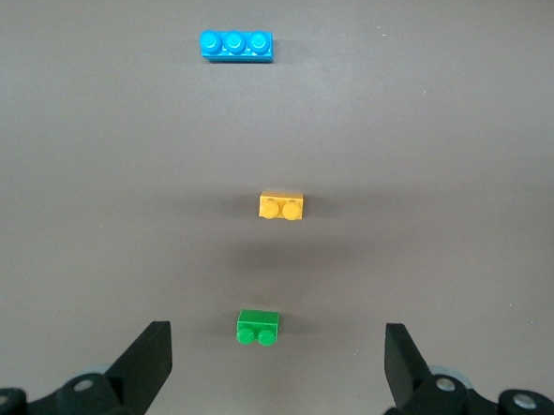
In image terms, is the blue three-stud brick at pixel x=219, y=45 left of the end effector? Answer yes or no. yes
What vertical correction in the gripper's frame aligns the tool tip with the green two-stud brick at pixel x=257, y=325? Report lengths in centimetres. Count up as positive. -17.7
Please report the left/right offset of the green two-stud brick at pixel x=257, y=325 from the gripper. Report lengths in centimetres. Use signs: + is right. -6.1
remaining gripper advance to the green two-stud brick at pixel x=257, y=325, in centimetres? 38.7
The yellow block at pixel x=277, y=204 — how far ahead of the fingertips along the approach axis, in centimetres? 36.3
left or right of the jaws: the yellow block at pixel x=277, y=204 left
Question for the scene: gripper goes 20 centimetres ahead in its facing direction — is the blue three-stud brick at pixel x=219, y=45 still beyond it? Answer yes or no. yes
